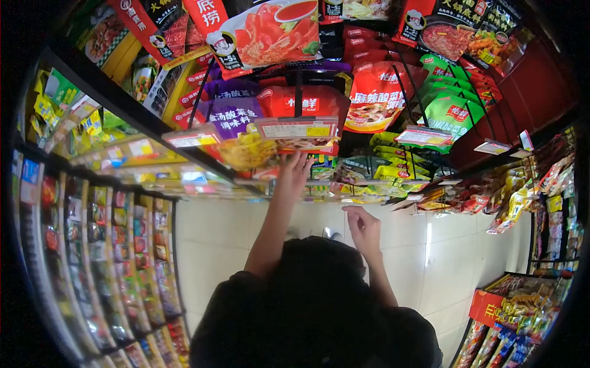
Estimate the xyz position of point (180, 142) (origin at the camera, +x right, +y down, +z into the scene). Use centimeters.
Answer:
(-19.4, -6.1, 25.4)

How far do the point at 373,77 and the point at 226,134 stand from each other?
1.102 ft

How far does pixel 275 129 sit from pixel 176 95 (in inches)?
11.39

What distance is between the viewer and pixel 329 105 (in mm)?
335

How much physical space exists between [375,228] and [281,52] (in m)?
0.39

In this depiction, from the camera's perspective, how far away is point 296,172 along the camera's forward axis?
1.754 ft

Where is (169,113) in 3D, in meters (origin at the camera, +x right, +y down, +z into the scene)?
(-0.284, -0.143, 0.315)

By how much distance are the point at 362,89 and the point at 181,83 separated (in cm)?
41.9

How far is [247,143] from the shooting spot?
0.42 m

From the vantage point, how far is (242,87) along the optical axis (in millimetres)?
335

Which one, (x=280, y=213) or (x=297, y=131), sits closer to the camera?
(x=297, y=131)

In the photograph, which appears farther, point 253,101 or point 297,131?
point 253,101

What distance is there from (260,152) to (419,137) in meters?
0.36

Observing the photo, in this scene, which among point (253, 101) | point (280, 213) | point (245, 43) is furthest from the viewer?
point (280, 213)

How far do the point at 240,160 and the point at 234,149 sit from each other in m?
0.05

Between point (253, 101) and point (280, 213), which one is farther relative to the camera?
point (280, 213)

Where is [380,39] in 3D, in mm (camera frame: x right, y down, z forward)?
(184, -329, 319)

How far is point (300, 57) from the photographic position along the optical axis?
21.6cm

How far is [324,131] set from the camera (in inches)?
9.35

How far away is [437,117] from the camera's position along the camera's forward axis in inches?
13.97

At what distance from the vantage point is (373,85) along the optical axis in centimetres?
35.3

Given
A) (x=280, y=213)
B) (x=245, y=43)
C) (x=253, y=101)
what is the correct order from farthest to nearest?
(x=280, y=213) > (x=253, y=101) > (x=245, y=43)

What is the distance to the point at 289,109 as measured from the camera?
1.112 ft
